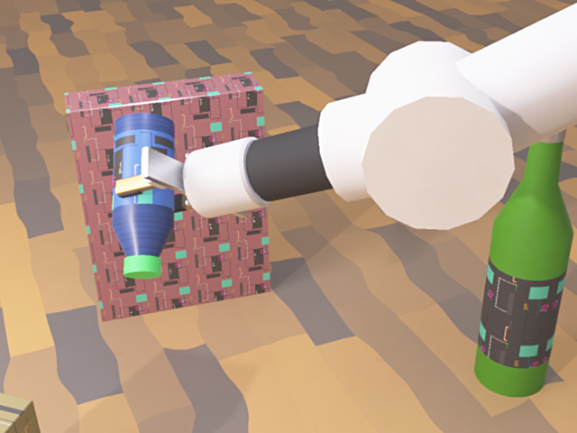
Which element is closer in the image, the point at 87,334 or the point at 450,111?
the point at 450,111

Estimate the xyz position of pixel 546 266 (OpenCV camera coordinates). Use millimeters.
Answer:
(245, 47, 756)

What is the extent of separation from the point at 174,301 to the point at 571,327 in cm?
47.5

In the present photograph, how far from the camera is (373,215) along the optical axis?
1.171 meters

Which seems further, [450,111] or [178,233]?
[178,233]

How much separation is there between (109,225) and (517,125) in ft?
1.723

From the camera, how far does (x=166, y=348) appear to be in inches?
36.15

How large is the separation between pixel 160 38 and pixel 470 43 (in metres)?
0.726

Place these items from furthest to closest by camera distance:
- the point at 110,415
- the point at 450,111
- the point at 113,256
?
the point at 113,256 > the point at 110,415 > the point at 450,111

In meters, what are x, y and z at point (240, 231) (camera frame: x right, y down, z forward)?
(-0.058, 0.018, 0.953)

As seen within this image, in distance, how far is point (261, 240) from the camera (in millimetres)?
967

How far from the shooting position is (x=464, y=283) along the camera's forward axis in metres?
1.019

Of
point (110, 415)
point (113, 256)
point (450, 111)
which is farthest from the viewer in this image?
point (113, 256)

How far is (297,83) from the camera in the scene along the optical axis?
1634 millimetres

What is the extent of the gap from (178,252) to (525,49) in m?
0.535

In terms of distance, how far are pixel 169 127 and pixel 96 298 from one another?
397mm

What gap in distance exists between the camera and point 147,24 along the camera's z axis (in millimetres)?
2000

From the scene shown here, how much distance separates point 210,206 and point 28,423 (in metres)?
0.220

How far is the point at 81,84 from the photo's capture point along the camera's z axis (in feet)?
5.416

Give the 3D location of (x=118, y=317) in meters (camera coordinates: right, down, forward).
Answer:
(-0.206, 0.123, 0.966)

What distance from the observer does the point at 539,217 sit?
74.2 centimetres

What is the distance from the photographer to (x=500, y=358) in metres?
0.822
